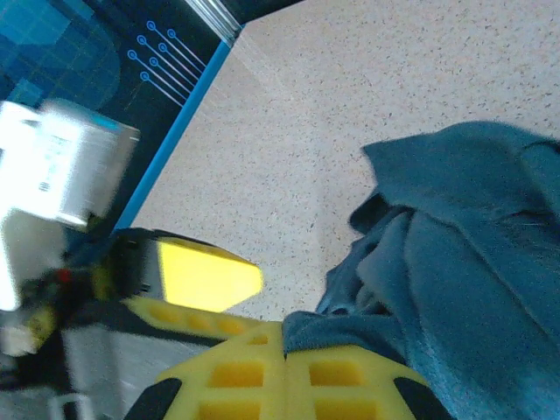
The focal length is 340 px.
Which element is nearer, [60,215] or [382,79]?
[60,215]

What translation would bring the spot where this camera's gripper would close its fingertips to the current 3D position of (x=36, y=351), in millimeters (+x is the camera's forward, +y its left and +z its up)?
(20, 83, -11)

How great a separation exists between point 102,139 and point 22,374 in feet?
0.267

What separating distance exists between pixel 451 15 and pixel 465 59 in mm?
75

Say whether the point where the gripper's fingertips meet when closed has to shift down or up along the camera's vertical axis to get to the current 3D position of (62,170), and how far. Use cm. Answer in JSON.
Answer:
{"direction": "up", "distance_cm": 5.0}

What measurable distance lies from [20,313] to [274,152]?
0.358 metres

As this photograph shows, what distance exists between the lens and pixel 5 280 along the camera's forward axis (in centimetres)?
12.6

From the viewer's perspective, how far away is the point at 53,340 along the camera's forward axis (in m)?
0.124

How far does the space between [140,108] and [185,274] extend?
59.2 centimetres

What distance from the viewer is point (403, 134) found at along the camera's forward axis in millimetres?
334

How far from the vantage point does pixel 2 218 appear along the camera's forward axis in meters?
0.118

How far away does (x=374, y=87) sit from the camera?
0.389 meters

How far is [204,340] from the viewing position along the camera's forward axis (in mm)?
105

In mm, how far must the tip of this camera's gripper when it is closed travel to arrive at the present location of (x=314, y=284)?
229

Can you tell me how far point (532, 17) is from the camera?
1.000ft

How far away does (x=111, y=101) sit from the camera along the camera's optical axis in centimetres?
64.5

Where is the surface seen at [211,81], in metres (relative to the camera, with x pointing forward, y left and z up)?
(0.741, 0.152, 0.286)

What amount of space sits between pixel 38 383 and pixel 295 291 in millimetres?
239

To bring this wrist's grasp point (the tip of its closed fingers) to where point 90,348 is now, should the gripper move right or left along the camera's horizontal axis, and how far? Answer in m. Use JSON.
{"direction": "left", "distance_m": 0.057}

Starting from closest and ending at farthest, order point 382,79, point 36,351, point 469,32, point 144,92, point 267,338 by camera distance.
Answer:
point 267,338 → point 36,351 → point 469,32 → point 382,79 → point 144,92

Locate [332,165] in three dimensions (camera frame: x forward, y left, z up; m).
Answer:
(0.374, -0.056, 0.052)

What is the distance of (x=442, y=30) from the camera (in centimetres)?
36.5

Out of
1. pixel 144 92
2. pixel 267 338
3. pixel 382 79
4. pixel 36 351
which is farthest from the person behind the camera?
pixel 144 92

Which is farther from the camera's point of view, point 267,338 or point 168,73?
point 168,73

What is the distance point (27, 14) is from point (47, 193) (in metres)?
0.618

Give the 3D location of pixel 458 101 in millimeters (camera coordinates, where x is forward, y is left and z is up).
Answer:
(312, -163, 103)

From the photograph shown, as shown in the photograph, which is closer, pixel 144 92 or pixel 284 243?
pixel 284 243
